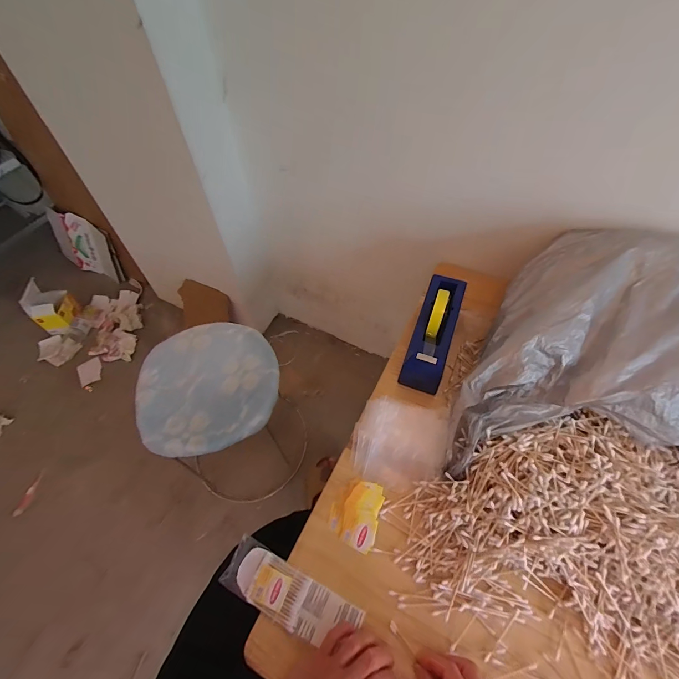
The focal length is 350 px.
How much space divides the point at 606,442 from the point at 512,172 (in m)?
0.78

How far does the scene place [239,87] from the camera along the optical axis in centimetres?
72.6

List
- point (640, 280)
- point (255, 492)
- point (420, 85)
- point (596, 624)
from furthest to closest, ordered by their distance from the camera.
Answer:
point (255, 492) → point (420, 85) → point (640, 280) → point (596, 624)

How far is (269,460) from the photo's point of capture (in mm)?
1045

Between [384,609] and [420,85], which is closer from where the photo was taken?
[384,609]

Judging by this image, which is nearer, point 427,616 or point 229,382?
point 427,616

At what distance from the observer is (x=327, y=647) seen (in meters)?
0.42

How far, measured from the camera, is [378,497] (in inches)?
20.87

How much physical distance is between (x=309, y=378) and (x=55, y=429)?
2.776ft

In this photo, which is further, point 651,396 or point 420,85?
point 420,85

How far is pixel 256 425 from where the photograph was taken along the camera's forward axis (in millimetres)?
695

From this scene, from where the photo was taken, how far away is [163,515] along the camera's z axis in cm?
99.0

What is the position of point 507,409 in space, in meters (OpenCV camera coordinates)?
(0.239, 0.100, 0.509)

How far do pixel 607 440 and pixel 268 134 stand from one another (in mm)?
893

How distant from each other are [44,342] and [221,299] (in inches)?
29.09

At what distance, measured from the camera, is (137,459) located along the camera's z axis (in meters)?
1.05

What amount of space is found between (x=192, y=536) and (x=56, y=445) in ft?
1.81

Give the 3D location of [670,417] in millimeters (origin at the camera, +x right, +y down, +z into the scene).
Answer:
(426, 100, 463)

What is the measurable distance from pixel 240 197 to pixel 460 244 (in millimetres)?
668

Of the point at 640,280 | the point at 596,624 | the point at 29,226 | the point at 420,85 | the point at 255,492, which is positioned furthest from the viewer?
the point at 29,226

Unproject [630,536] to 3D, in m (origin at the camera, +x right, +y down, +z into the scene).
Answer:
(0.341, 0.231, 0.426)

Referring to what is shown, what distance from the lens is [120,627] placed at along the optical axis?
0.88 meters

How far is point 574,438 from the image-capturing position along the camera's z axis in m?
0.50
